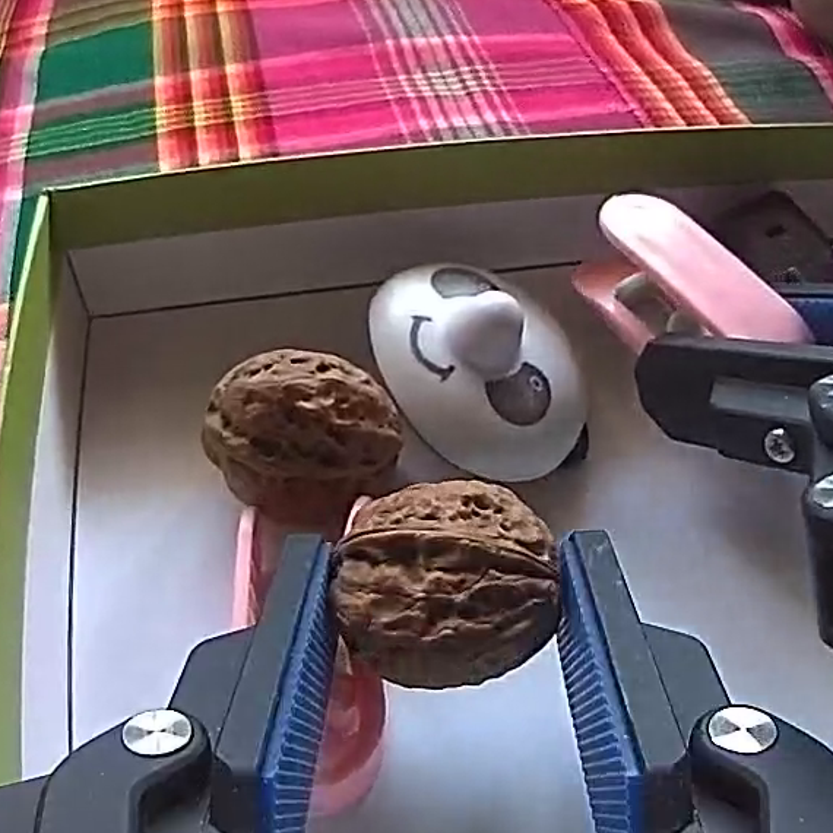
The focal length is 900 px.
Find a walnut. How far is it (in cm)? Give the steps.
Pixel: (446, 573)
Opposite edges: (433, 484), (455, 686)
Apparent size = sqrt((455 - 433)^2 + (686 - 484)^2) = 203 px
Real size ≈ 2.7 cm
Depth = focal length * real size / apparent size = 900 * 2.7 / 203 = 12.0 cm
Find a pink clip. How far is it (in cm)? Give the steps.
Pixel: (658, 237)
Opposite edges: (640, 348), (726, 248)
Apparent size = sqrt((726 - 640)^2 + (348 - 248)^2) = 132 px
Real size ≈ 2.3 cm
Depth = focal length * real size / apparent size = 900 * 2.3 / 132 = 15.7 cm
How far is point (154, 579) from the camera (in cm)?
14.2
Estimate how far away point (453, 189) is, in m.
0.171
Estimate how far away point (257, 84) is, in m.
0.239
